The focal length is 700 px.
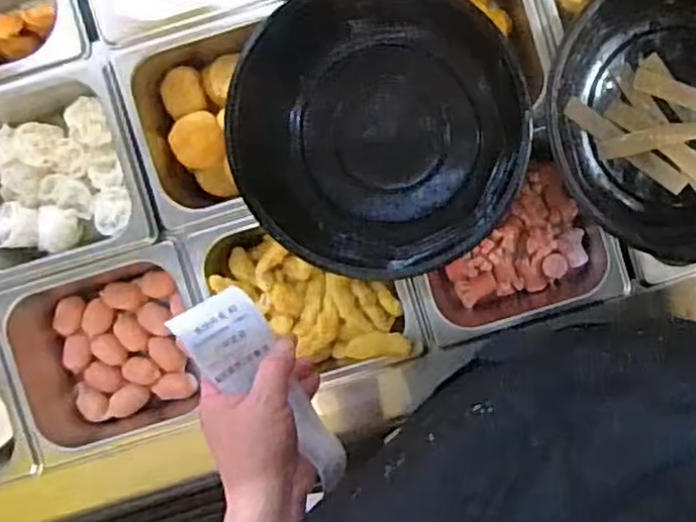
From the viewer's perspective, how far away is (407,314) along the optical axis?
599 millimetres

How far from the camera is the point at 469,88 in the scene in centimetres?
57.6

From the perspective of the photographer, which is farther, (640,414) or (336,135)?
(336,135)

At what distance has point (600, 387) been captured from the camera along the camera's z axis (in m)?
0.30

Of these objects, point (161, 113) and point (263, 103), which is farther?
point (161, 113)

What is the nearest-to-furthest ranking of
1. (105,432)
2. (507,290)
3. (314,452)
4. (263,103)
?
1. (314,452)
2. (263,103)
3. (507,290)
4. (105,432)

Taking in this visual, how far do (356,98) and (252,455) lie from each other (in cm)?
29.3

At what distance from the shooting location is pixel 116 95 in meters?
0.63

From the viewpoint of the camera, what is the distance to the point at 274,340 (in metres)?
0.53

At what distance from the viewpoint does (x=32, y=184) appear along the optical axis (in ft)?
2.27

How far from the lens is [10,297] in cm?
68.2

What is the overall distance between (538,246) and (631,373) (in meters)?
0.32

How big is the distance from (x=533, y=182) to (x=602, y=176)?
7.3 centimetres

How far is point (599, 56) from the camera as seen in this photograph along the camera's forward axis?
534 millimetres

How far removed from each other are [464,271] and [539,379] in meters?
0.31

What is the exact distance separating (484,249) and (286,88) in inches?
8.64

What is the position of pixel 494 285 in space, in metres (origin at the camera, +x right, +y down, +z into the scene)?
(0.135, 0.022, 0.630)

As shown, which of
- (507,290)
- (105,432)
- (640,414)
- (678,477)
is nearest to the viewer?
(678,477)

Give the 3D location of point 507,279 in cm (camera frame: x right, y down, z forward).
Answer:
(14.6, 1.7, 62.6)

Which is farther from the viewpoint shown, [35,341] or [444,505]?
[35,341]

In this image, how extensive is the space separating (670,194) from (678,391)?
0.32 metres

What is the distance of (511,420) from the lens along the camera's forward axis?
306 mm

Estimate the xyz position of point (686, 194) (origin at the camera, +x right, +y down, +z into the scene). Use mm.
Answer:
(281, -55, 542)
